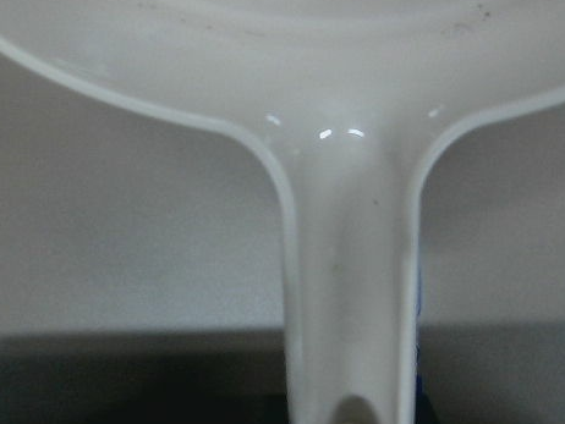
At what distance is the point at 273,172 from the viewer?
170mm

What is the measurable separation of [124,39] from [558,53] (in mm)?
125

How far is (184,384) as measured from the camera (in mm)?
226

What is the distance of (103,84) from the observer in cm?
16.9

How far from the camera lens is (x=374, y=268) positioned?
16.4 cm

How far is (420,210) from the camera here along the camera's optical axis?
19.1cm

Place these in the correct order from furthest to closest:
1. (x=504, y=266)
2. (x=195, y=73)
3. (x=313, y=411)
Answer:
(x=504, y=266), (x=195, y=73), (x=313, y=411)

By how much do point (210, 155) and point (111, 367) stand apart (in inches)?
3.84

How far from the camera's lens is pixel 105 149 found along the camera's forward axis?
19.0 centimetres

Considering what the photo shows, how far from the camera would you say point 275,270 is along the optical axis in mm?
205

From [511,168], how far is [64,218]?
0.15 meters

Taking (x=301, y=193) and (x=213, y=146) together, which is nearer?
(x=301, y=193)

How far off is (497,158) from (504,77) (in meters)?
0.03

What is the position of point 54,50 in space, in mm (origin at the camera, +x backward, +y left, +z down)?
(-158, 62, -44)

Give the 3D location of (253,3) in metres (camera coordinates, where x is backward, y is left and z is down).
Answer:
(-0.172, 0.008, -0.062)

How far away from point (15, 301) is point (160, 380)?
6.2cm

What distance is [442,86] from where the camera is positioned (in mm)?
168

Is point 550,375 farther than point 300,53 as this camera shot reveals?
Yes

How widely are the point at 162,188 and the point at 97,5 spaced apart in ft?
0.20

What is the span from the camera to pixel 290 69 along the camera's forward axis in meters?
0.17

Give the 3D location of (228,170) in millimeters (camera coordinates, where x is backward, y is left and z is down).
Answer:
(-191, 18, -14)

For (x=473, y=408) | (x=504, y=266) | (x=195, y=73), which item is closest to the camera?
(x=195, y=73)

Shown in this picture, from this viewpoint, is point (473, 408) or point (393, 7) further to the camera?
point (473, 408)
